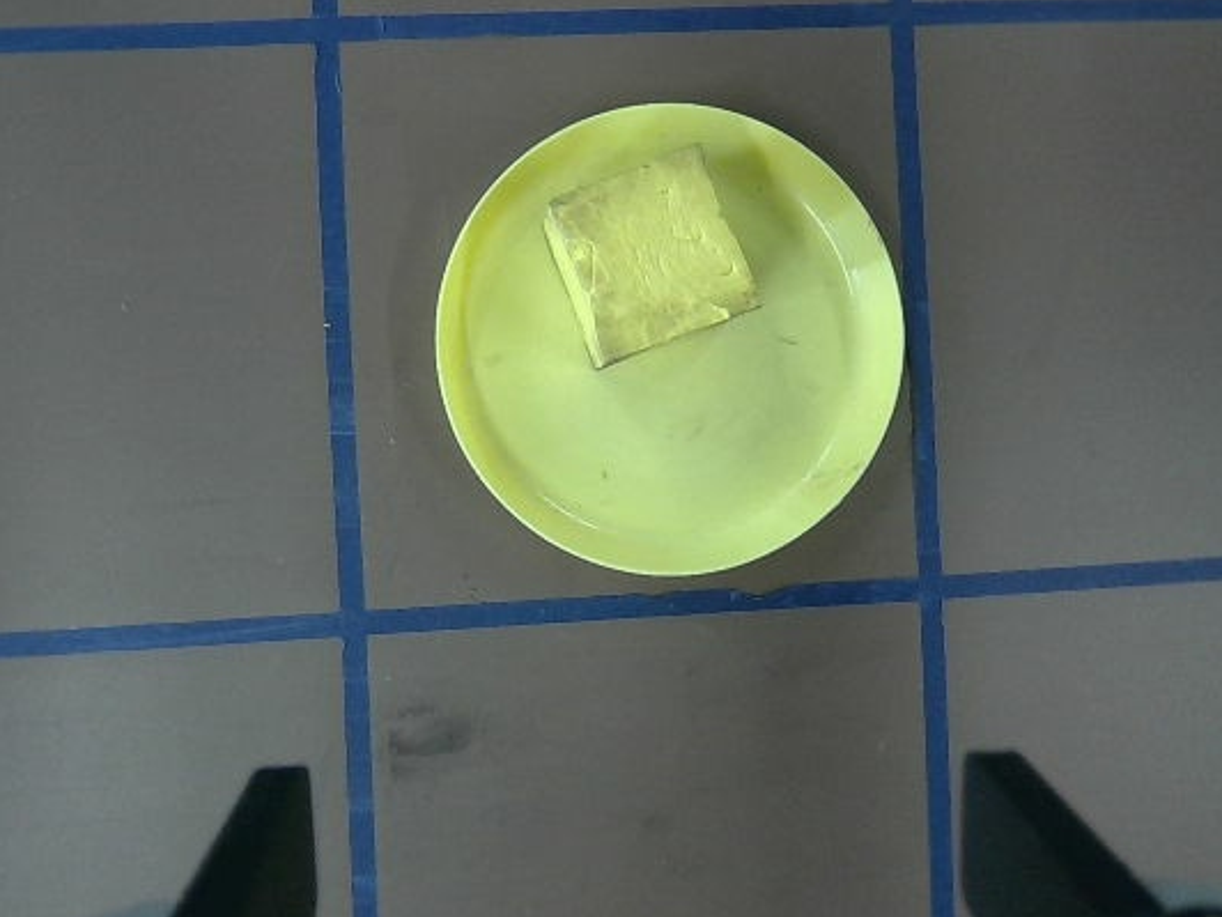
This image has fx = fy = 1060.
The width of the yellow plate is 18 centimetres.
